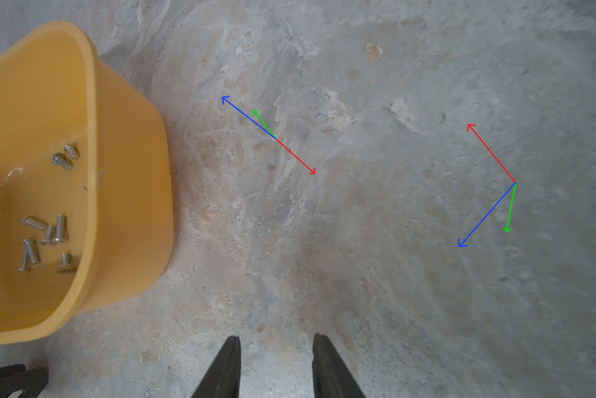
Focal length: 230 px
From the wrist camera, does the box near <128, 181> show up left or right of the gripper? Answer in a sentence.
Compared with the jaws, the box near <128, 181> is off to the left.

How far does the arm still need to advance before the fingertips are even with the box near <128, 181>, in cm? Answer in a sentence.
The forward distance from the fingertips along the gripper's axis to the box near <128, 181> is 5.6 centimeters.

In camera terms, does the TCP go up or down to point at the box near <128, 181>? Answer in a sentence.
To point straight at the box near <128, 181>, the robot's hand shifts in its camera picture up.

